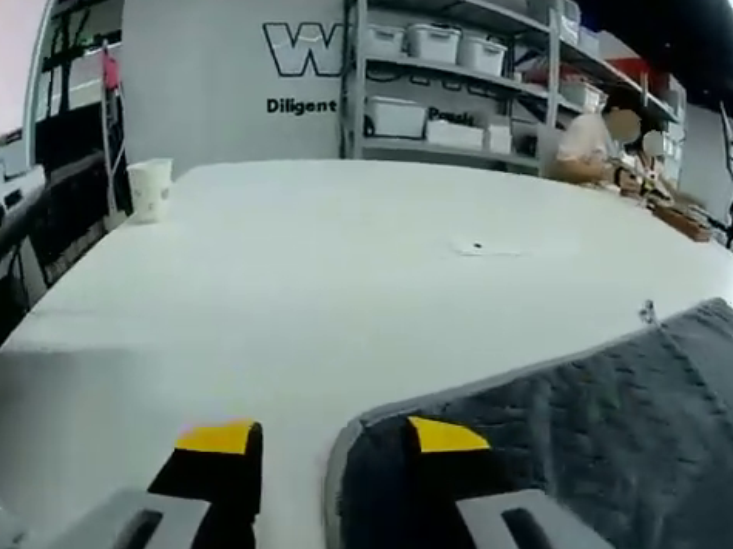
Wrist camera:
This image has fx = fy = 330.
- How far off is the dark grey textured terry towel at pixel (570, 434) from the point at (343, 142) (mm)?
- ~2476 mm
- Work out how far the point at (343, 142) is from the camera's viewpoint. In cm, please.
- Depth: 234.7 cm.
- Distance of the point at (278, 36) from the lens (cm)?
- It's roughly 189.1 cm from the lens.
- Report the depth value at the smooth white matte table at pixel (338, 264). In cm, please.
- Approximately 30.8 cm.
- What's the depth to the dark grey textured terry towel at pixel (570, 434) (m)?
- It's 0.145 m away.
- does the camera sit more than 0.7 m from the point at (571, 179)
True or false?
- true
